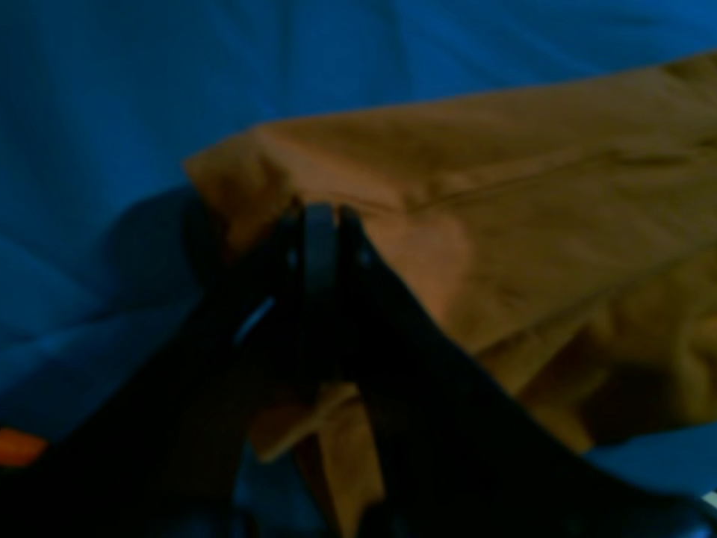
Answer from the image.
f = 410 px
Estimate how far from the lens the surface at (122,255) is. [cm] It's roughly 15.3 centimetres from the lens.
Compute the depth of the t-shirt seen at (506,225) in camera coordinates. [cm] Its depth is about 17.1 centimetres.
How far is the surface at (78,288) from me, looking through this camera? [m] Depth: 0.151 metres.
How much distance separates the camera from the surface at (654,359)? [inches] About 7.2 inches from the camera.
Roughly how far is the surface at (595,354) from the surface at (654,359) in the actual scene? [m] About 0.023 metres.
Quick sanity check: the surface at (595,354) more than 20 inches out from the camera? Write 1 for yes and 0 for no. 0
